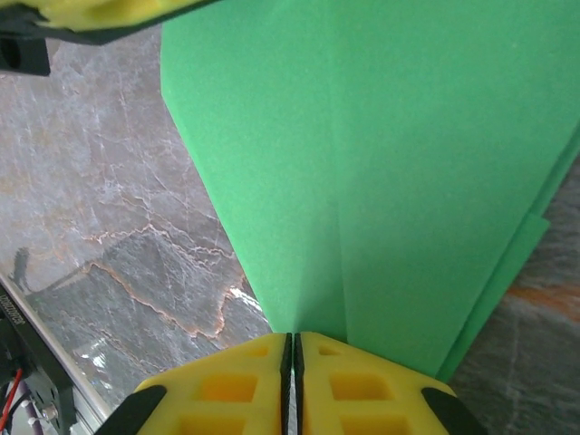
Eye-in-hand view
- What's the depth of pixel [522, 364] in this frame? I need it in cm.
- Roughly 6.2 centimetres.
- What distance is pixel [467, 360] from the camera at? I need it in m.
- Roughly 0.068 metres.
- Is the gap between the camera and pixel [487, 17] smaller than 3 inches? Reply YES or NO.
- YES
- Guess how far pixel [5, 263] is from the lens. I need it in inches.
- 11.6 inches from the camera.
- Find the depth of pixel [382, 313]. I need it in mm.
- It's about 75 millimetres away.
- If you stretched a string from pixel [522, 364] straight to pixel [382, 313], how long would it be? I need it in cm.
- Close to 2.6 centimetres.
